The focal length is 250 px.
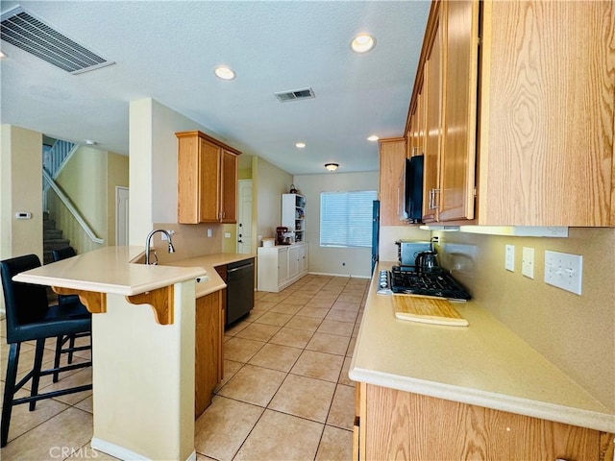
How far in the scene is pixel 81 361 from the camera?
93.0 inches

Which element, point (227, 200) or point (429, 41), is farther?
point (227, 200)

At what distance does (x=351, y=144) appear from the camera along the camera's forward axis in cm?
408

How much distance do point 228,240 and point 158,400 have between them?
4.44 m

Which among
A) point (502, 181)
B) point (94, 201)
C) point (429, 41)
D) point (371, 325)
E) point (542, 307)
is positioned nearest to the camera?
point (502, 181)

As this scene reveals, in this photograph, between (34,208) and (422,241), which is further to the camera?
(34,208)

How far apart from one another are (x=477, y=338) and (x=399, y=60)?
201 cm

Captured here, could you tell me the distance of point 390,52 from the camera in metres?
1.86

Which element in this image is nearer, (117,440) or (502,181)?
(502,181)

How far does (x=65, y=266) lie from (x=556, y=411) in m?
2.12

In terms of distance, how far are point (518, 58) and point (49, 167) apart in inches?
310

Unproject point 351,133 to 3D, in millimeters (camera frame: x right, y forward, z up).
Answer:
(628, 3566, 1400)

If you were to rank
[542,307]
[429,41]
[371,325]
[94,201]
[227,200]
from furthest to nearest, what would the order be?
[94,201] > [227,200] > [429,41] > [371,325] > [542,307]

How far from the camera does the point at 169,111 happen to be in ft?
9.21

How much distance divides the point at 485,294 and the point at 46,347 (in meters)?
4.02

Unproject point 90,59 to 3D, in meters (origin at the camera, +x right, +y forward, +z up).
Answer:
(-1.72, 1.97, 1.36)

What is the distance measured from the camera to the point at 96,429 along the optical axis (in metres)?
1.44

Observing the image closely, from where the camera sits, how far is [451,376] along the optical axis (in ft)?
2.47

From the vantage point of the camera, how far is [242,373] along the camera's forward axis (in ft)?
7.24

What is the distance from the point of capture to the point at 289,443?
1517 millimetres

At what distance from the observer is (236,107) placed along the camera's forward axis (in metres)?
2.79

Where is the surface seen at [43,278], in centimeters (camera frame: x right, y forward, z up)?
(-115, 108, -21)

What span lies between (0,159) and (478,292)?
5634 mm
